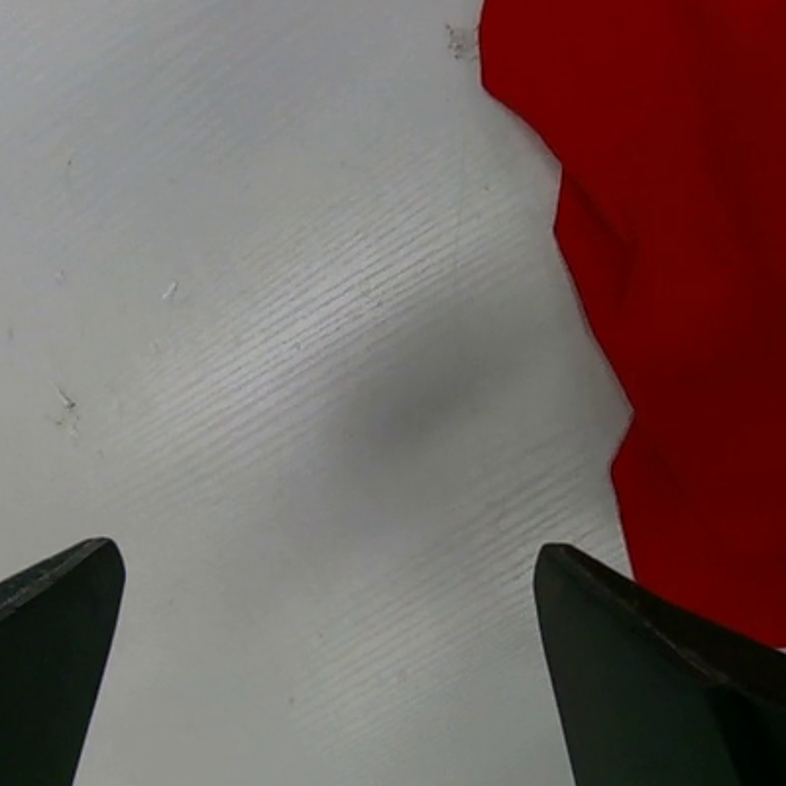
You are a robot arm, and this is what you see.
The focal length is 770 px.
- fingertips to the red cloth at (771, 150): 203 mm
